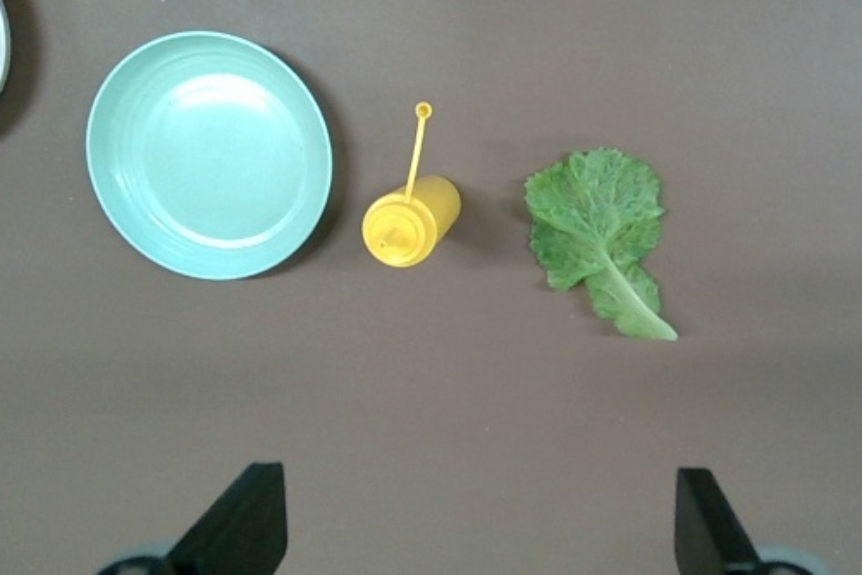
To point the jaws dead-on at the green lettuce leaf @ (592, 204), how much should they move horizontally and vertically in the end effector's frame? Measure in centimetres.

6.4 centimetres to the right; 4.5 centimetres up

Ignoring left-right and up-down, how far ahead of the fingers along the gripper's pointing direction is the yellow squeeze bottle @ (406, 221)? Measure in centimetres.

25.4 centimetres

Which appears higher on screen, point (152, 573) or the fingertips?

the fingertips

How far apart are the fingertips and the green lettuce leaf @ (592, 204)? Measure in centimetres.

39.4 centimetres

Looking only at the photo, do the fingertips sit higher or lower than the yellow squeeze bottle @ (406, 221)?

lower

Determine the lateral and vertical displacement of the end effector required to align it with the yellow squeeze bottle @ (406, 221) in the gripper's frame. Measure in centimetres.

6.3 centimetres to the left; 4.3 centimetres up

